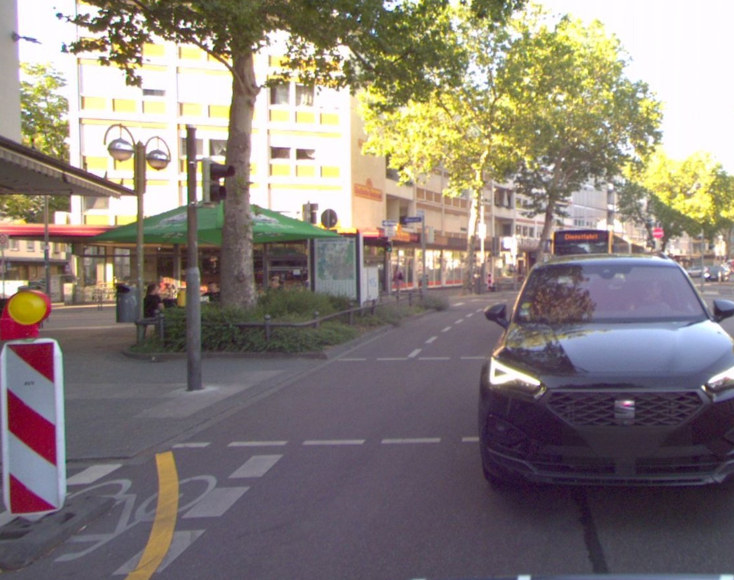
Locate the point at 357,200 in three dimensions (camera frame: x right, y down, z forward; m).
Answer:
(-0.08, -4.93, 34.05)

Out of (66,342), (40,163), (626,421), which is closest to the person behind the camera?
(626,421)

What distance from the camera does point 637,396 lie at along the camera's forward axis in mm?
3172

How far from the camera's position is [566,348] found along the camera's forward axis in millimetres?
4100

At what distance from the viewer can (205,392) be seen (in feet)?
29.7

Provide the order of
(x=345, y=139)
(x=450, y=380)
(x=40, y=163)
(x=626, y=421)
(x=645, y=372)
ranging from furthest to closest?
1. (x=345, y=139)
2. (x=40, y=163)
3. (x=450, y=380)
4. (x=645, y=372)
5. (x=626, y=421)

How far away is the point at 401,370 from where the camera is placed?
994 cm

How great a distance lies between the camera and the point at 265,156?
33145 millimetres

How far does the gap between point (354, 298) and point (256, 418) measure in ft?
32.2

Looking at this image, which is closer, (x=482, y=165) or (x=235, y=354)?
(x=235, y=354)

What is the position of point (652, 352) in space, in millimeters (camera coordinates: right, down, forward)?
(1969, 443, 3795)

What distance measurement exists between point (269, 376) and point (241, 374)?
1.97 ft

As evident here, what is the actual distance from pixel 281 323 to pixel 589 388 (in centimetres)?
928

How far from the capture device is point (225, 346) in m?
11.2

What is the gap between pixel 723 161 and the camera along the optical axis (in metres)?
66.8

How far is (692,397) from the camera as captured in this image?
3.08m

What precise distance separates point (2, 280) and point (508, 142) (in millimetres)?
21957

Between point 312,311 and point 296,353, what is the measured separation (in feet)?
6.65

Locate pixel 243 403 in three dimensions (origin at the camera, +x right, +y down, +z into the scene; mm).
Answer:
(-1406, 1421, 8274)

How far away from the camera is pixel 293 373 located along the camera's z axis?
10.3 m

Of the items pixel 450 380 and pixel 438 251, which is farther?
pixel 438 251

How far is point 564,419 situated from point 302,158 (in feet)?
124

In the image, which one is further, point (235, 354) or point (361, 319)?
point (361, 319)
